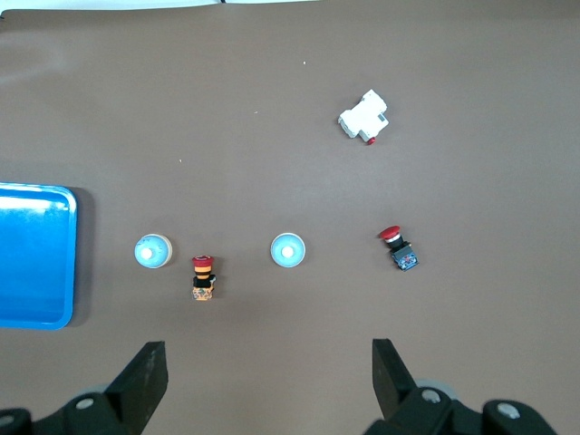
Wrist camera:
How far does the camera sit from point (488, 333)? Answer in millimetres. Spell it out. six hundred sixty millimetres
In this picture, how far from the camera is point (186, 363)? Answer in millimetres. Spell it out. six hundred sixty-seven millimetres
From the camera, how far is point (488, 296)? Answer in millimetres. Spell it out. six hundred fifty-eight millimetres
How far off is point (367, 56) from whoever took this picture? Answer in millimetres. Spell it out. six hundred forty-eight millimetres
